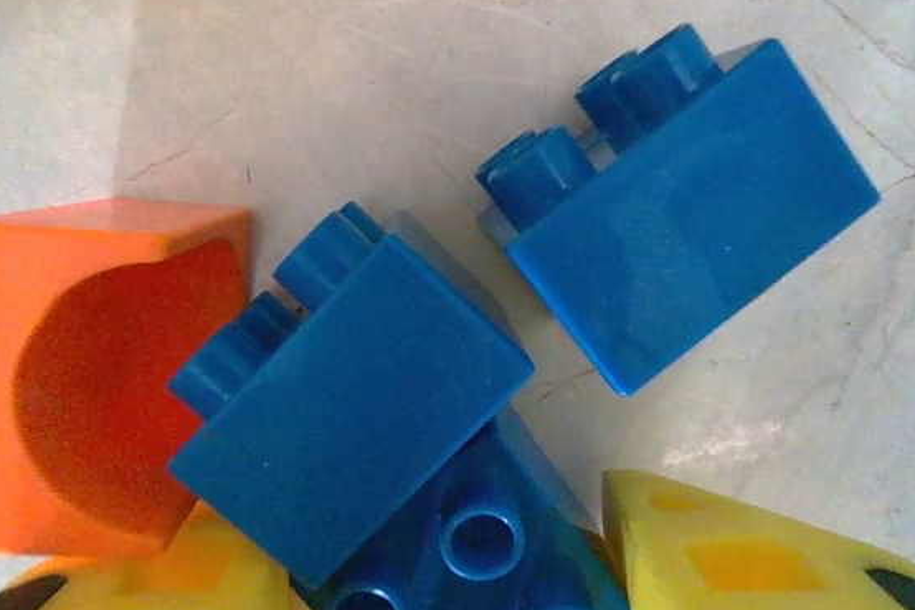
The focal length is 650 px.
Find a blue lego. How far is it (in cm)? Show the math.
Location: (715, 174)
Opposite edges: (538, 292), (805, 84)
Span in the image = sqrt((805 - 538)^2 + (292 - 84)^2) = 338 px
Actual span ≈ 3.1 cm
Depth = focal length * actual span / span in the image = 650 * 3.1 / 338 = 6.0 cm
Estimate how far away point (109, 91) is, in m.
0.084
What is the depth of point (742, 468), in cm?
9.9
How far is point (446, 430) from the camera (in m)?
0.062
